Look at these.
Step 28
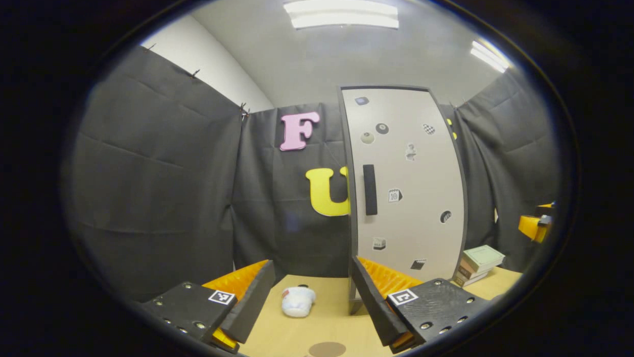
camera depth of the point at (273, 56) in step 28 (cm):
171
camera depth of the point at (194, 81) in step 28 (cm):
73
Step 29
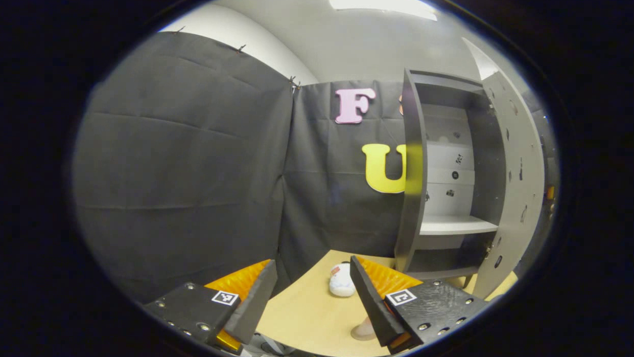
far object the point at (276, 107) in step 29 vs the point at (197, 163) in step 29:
point at (276, 107) in step 29
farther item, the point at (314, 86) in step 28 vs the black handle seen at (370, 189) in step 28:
point at (314, 86) in step 28
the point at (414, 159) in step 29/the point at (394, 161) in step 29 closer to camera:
point at (414, 159) in step 29
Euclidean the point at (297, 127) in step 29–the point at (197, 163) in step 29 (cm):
86
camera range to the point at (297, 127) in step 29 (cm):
129
